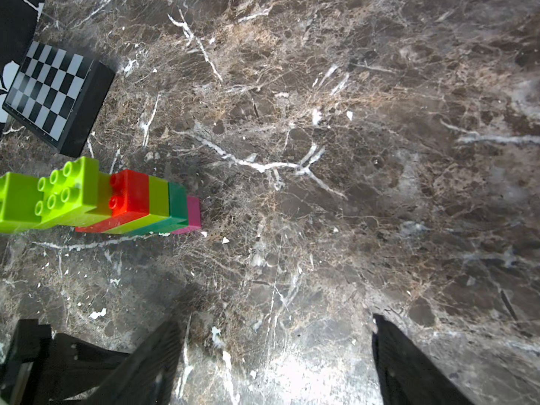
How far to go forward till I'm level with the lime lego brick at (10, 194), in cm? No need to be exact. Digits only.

8

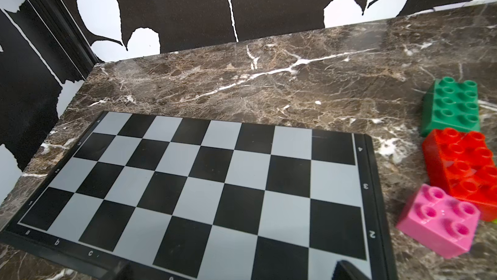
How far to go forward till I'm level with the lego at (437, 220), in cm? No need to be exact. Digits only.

4

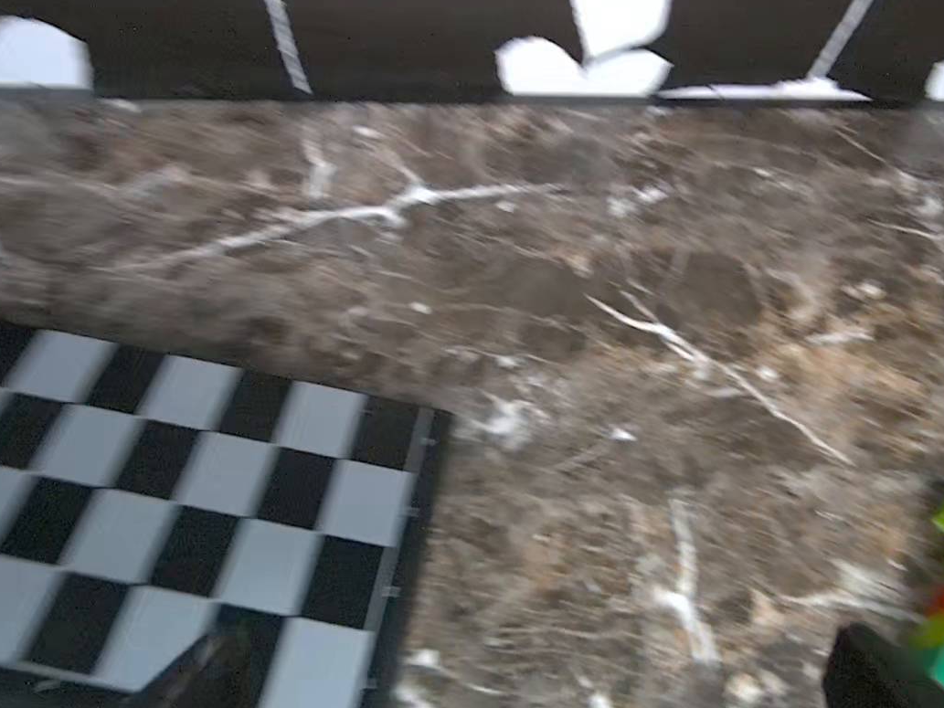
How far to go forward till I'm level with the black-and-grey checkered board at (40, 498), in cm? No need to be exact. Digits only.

14

